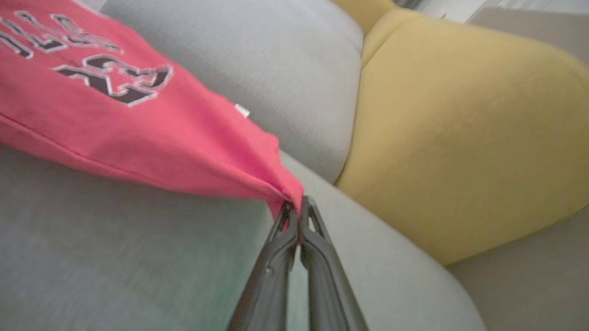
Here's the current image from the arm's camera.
| the surface at [231, 276] distance from lens | 174 millimetres. |
| the surface at [366, 160] z distance from camera | 453 millimetres. |
| camera depth of the surface at [282, 114] | 474 millimetres. |
| the surface at [402, 226] depth value | 439 millimetres. |
